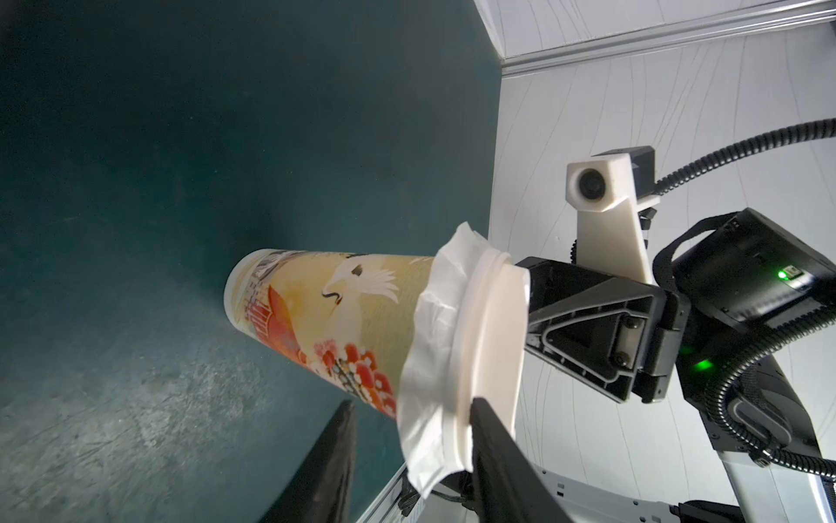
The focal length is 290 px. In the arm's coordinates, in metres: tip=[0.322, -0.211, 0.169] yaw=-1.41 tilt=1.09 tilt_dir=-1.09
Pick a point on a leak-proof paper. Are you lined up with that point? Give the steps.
Leak-proof paper: pixel (426, 362)
Spot straight below the gripper: (414, 421)
Gap right in the picture ≈ 0.007 m
Gap up in the picture ≈ 0.016 m
Picture right, in the arm's axes = (cos(yaw), sin(yaw)) = (cos(-1.41), sin(-1.41)) = (0.160, -0.987)
Picture up, in the arm's axes = (-sin(yaw), cos(yaw)) = (0.987, 0.160)
Move = gap right * picture right + gap up * picture up = 0.007 * (0.160, -0.987) + 0.016 * (0.987, 0.160) = (0.017, -0.004) m
Goal = tip + move = (0.322, -0.211) + (0.017, -0.004) = (0.339, -0.215) m
Distance to move = sqrt(0.017^2 + (-0.004)^2) = 0.017 m
Lined up (within 0.02 m)? 0.017 < 0.02, so yes
